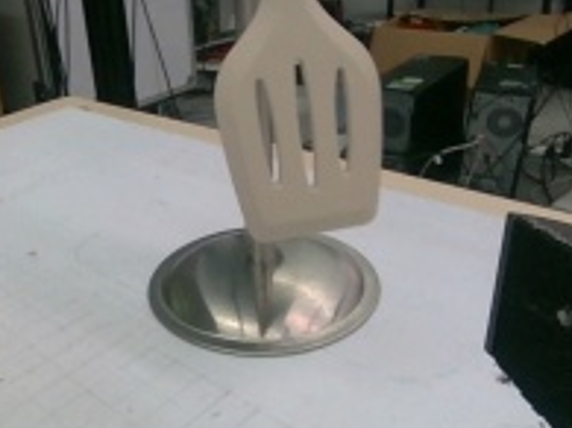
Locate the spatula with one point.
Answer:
(297, 130)

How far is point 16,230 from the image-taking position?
49.3 cm

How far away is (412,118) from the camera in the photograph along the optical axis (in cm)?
176.7

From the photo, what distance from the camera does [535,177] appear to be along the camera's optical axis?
6.759ft

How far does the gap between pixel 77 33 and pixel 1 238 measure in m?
1.394

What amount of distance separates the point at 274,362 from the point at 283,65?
0.161 meters

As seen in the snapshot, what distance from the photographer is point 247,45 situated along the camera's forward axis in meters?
0.281

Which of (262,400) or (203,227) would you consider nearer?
(262,400)

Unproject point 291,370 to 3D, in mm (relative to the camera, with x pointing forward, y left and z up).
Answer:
(346, -2, -84)

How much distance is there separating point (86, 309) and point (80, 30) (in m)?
1.486

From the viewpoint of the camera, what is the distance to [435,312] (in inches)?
15.47

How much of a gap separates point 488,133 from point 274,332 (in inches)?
61.29

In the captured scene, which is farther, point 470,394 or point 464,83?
point 464,83

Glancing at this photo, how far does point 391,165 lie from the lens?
6.104 feet

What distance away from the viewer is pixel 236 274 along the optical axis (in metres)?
0.420

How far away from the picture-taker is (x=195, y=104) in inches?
113.72

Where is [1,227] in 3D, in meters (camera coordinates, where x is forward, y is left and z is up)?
(0.497, 0.235, -0.011)
